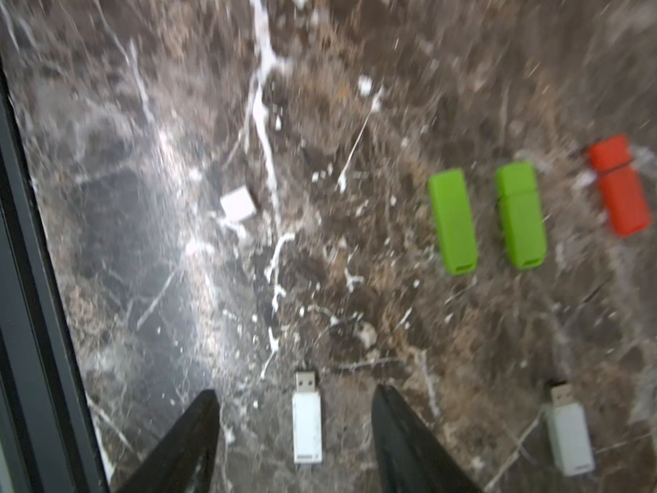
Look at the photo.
Counting sideways only, which of the loose white cap at x=238, y=203 or the red drive at x=619, y=188 sits farther from the left side of the frame?
a: the loose white cap
b: the red drive
Answer:
b: the red drive
If the picture were gradually cropped from its left side, which of the white usb drive at x=307, y=426 or the red drive at x=619, y=188 would survive longer?
a: the white usb drive
b: the red drive
Answer:
b: the red drive
